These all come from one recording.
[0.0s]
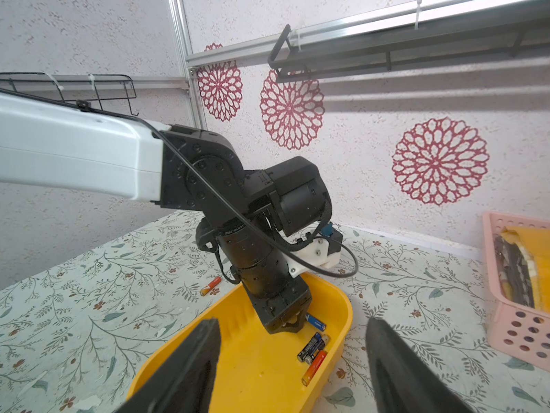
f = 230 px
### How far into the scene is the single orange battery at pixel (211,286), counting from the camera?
454 millimeters.

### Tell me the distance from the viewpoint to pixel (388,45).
330 millimeters.

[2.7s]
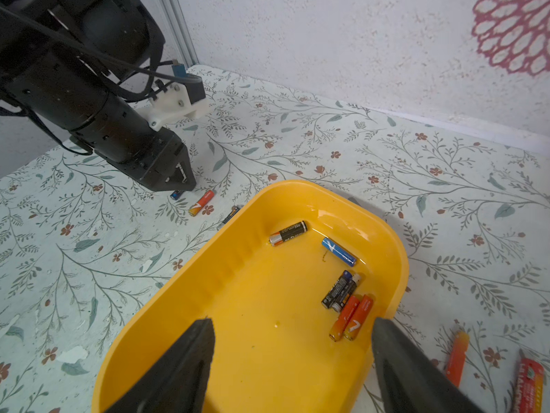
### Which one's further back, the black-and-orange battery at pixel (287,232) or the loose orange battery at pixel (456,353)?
The black-and-orange battery.

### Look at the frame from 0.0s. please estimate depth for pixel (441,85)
409 millimeters.

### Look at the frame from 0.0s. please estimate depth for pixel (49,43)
561 millimeters.

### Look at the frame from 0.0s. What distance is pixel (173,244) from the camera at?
611 millimeters.

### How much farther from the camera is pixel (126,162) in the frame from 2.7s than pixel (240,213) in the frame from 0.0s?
52 millimeters.

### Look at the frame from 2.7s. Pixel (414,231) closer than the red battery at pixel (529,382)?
Nope.

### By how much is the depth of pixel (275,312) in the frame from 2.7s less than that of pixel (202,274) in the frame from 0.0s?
248 millimeters.

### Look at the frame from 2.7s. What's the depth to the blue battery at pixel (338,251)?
264 millimeters.

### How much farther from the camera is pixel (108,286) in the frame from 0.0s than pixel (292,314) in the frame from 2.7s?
253 millimeters.

